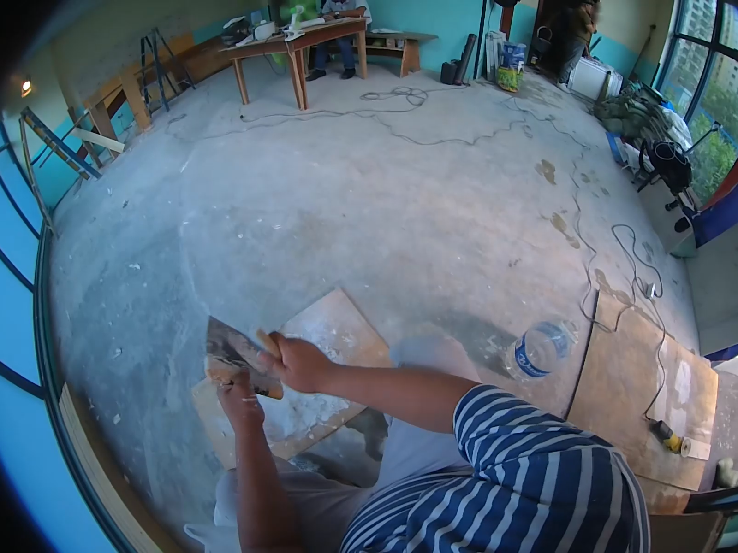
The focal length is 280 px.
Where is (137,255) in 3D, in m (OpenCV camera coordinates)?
(-1.342, -0.121, 1.216)

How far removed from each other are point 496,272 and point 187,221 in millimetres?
1577

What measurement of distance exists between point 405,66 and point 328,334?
2.566 meters

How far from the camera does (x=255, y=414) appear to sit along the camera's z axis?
0.386 metres

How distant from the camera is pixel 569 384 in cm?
79.0

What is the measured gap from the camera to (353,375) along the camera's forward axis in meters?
0.400

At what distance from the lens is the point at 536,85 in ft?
7.304

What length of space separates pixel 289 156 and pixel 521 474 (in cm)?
178.9

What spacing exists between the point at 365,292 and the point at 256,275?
0.472 metres

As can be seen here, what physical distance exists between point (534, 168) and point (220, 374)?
1.786 meters

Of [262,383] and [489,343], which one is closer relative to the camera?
[262,383]

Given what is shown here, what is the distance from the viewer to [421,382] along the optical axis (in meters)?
0.386

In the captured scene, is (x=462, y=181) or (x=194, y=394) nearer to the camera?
(x=194, y=394)

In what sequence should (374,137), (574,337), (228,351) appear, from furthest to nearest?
(374,137) → (574,337) → (228,351)

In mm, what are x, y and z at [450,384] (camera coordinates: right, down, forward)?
(117, 159, 380)

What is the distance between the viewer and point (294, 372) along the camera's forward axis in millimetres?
408

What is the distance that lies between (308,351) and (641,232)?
1.881 meters

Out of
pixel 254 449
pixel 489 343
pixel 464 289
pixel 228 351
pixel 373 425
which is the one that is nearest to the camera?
pixel 254 449

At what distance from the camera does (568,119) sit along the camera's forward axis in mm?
1771

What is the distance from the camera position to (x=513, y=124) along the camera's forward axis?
5.478ft

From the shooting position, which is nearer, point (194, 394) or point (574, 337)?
point (574, 337)

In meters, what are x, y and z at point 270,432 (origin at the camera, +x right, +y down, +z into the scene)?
(-0.334, 0.506, 0.786)

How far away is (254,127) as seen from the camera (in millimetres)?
1835
